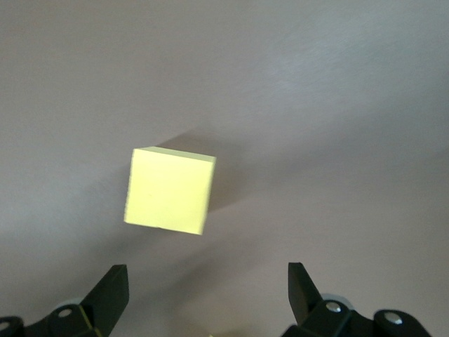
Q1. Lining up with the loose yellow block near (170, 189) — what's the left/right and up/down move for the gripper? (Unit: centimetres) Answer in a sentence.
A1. Centering the claw on the loose yellow block near (170, 189) means moving it 3 centimetres to the left and 4 centimetres up.

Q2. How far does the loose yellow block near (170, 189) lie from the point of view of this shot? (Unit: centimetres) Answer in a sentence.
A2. The depth of the loose yellow block near (170, 189) is 21 centimetres.

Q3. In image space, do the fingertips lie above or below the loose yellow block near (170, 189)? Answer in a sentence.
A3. The fingertips appear below the loose yellow block near (170, 189) in the photo.

